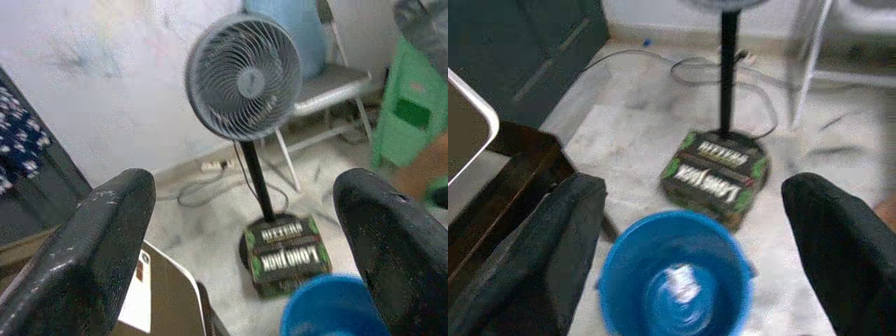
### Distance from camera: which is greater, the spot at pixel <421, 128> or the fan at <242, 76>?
Looks like the spot at pixel <421, 128>.

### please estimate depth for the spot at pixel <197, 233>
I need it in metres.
It's roughly 1.175m from the lens.

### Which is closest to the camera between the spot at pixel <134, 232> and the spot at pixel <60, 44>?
The nearer one is the spot at pixel <134, 232>.

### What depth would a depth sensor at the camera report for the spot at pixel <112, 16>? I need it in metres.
1.099m or so.

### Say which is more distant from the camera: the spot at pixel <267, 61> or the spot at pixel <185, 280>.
The spot at pixel <267, 61>, it's more distant.

